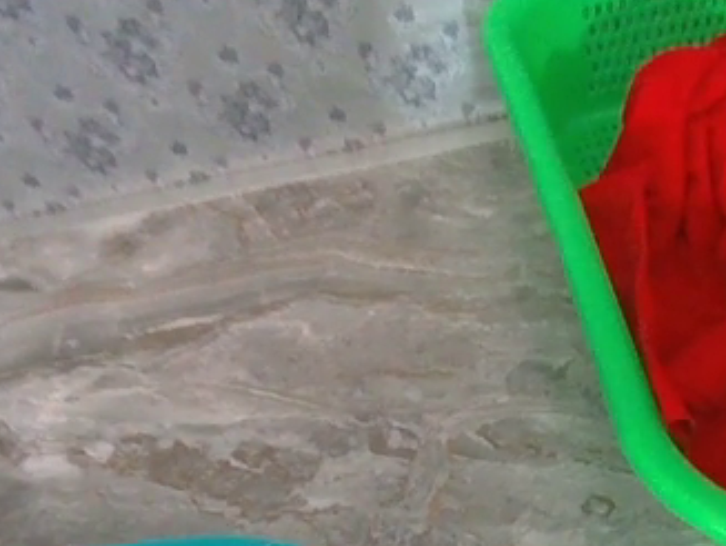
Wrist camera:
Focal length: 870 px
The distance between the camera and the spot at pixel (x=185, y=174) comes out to 633 mm.
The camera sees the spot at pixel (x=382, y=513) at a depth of 419 mm.
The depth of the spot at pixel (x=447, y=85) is 593 mm.
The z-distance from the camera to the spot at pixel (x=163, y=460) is 465 mm.
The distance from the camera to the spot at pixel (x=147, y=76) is 571 mm.
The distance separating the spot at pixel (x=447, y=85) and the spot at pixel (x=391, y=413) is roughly 246 mm.
